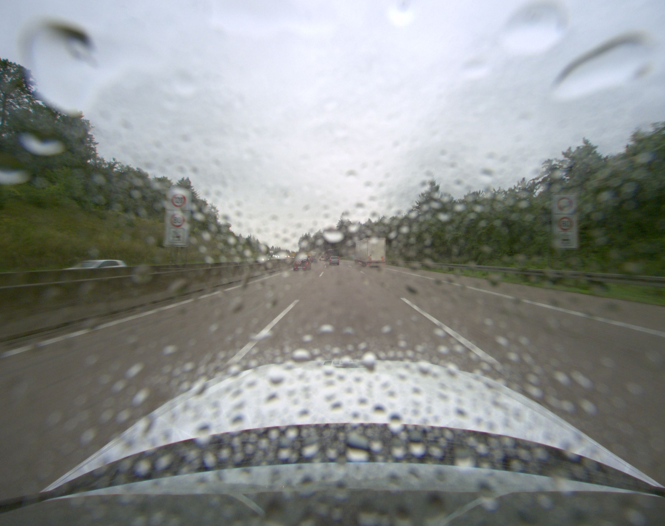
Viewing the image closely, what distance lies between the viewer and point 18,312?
19.6 feet

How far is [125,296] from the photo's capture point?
28.9 ft

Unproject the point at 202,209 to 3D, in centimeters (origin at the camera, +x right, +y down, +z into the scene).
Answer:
(-670, -276, 1455)

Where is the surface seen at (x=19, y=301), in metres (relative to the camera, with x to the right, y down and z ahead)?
(-6.43, 0.78, 5.97)

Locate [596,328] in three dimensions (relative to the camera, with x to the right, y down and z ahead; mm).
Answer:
(5354, 1301, 5447)

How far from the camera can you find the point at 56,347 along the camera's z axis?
5.35 metres

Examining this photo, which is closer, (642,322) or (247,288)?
(642,322)

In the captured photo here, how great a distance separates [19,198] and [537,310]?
54934 mm

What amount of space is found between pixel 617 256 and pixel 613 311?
11990 mm

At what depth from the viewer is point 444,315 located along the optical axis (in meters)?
6.86

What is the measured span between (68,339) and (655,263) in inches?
861

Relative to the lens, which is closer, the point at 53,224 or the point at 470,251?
the point at 470,251

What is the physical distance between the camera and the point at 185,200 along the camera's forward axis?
46.7 ft

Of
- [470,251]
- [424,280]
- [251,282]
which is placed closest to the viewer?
[424,280]

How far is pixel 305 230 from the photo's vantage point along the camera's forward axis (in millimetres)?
28813

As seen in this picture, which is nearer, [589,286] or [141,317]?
[141,317]

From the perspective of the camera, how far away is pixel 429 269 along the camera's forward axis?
91.1 feet

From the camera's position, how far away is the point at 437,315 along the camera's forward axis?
692cm

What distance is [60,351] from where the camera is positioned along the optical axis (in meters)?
5.02

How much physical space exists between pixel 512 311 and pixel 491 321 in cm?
141

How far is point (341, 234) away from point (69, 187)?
43.1 meters

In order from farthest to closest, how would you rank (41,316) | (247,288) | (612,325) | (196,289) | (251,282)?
(251,282)
(247,288)
(196,289)
(41,316)
(612,325)

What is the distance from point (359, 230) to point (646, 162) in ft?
86.6
